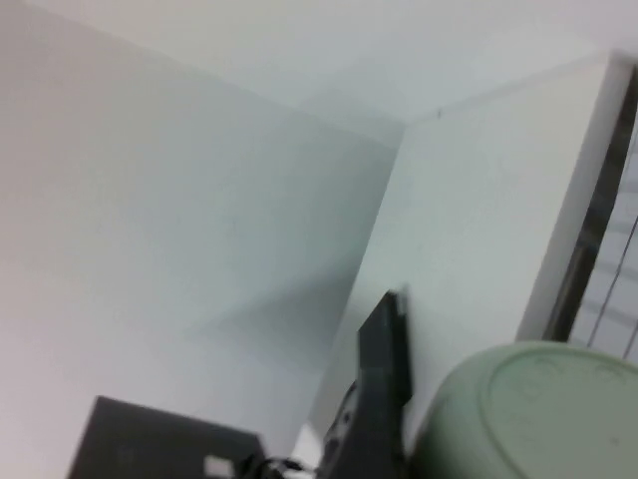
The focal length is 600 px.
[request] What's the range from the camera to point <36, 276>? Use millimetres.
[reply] 1278mm
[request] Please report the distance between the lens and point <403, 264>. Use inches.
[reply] 42.4in
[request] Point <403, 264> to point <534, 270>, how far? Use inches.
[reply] 15.7in
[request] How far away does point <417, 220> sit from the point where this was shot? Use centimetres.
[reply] 107.4cm
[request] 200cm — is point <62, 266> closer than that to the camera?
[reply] Yes
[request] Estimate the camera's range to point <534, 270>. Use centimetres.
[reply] 69.0cm
